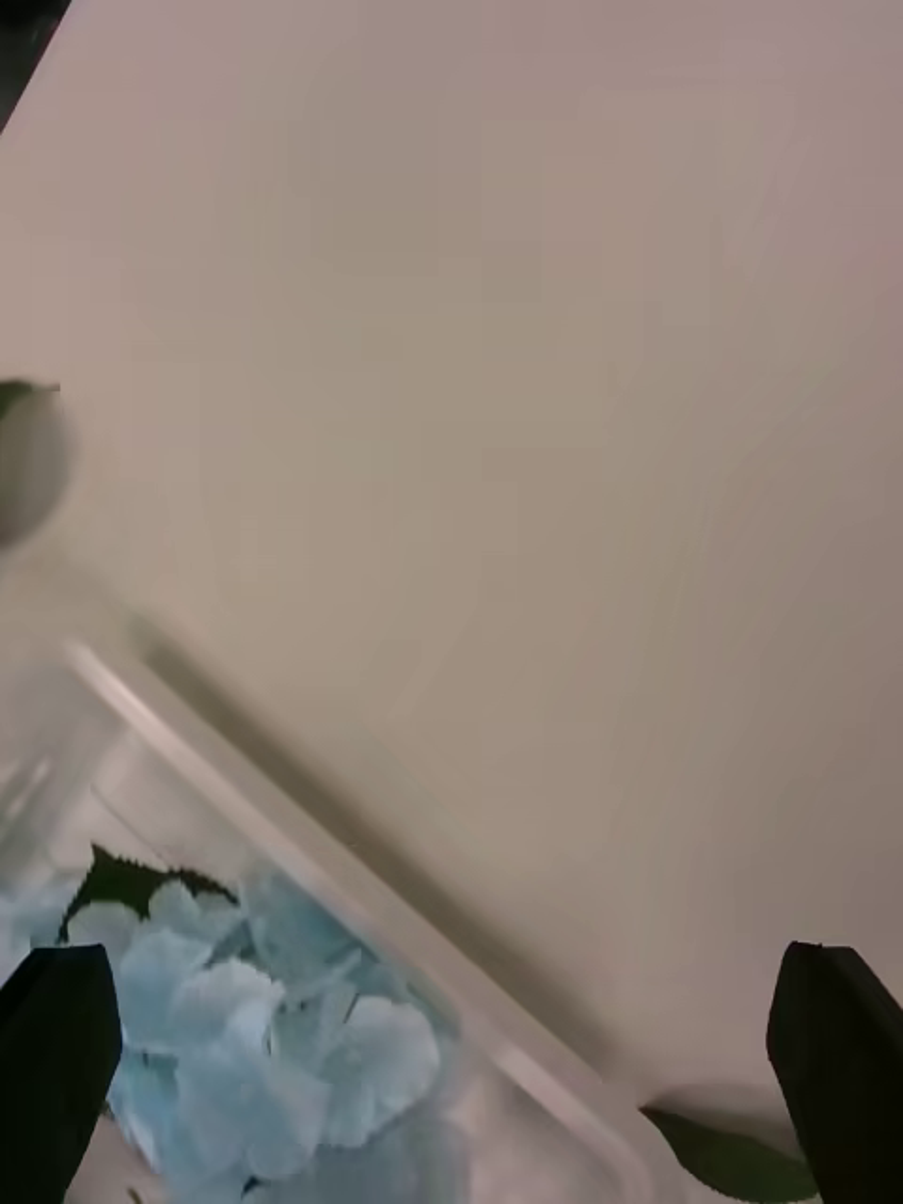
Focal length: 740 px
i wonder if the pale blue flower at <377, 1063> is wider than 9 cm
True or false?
false
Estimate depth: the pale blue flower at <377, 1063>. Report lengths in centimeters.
32
